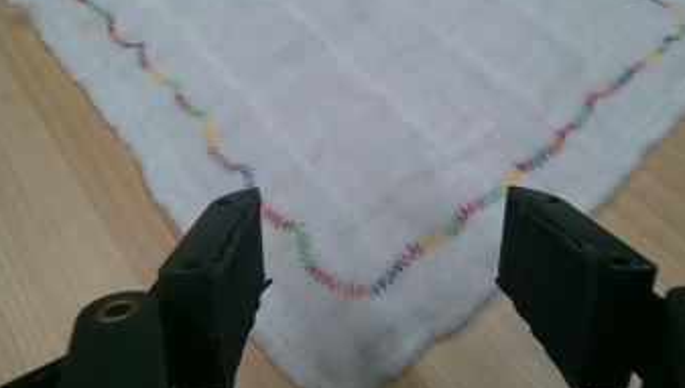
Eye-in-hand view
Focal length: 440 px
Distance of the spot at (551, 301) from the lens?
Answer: Approximately 7.9 cm.
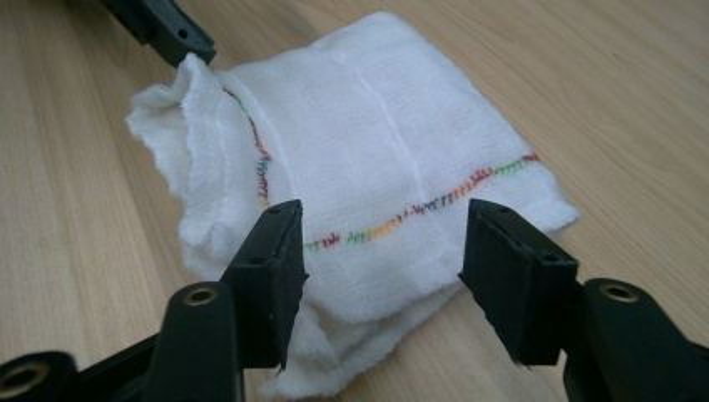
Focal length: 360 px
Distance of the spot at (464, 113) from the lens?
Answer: Approximately 14.8 cm.
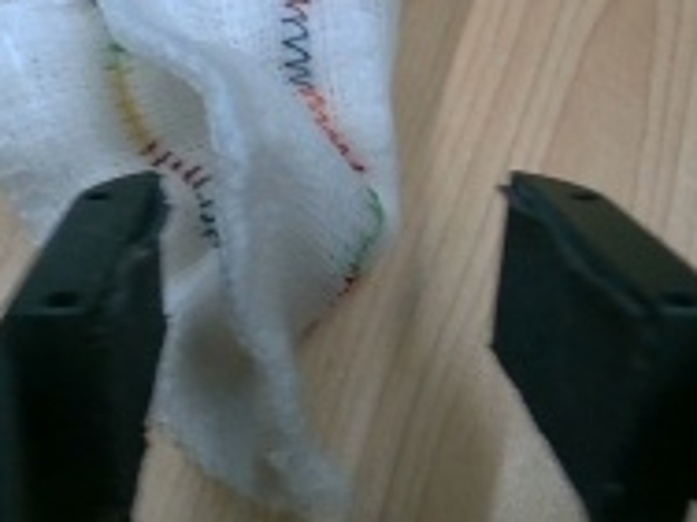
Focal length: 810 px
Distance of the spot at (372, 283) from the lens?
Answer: Approximately 12.6 cm.
